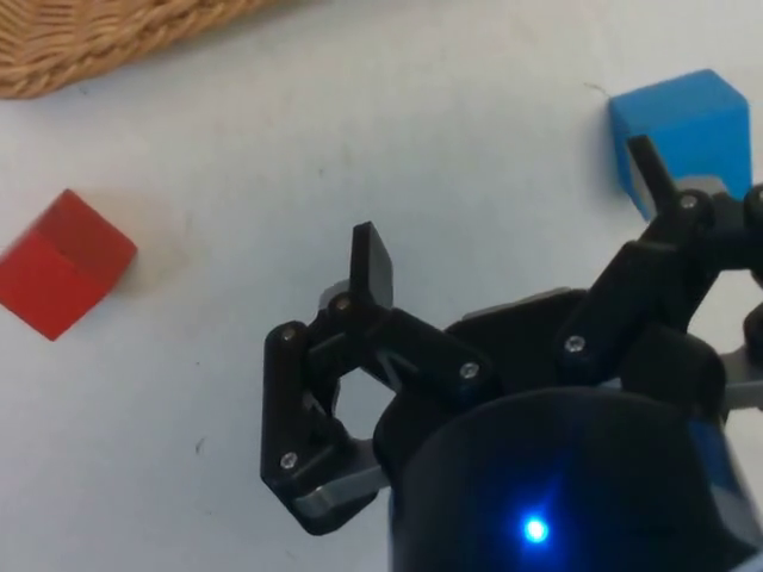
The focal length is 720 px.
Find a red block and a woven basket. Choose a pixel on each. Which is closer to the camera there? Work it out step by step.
Red block: pixel (60, 280), depth ≈ 37.2 cm
Woven basket: pixel (84, 49), depth ≈ 29.9 cm
Compare the depths: 29.9 < 37.2
Closer: woven basket
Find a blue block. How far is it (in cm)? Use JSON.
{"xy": [680, 125], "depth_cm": 32.5}
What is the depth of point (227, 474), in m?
0.518
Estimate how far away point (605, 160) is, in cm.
38.6
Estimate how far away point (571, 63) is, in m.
0.359
